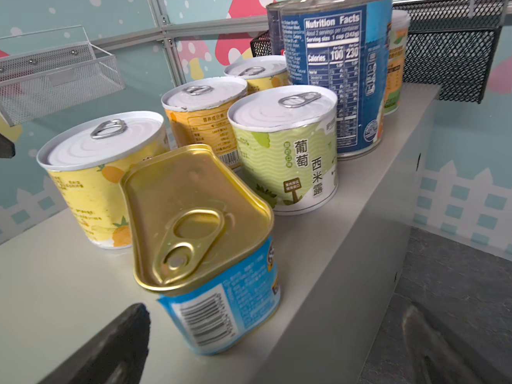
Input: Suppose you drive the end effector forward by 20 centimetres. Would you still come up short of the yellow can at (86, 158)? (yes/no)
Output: No
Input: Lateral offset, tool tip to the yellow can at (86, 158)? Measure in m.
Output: 0.108 to the left
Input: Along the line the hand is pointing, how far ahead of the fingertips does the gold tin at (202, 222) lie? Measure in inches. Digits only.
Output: 1.1
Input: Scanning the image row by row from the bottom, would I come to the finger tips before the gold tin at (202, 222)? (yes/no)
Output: Yes
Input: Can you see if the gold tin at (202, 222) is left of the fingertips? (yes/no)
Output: Yes
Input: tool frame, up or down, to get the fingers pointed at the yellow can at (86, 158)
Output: up
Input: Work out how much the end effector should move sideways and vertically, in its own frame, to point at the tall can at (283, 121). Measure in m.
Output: 0.007 to the right, 0.042 up
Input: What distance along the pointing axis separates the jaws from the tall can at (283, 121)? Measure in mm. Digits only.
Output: 97
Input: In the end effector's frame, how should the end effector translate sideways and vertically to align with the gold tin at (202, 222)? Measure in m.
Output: 0.030 to the left, 0.020 up
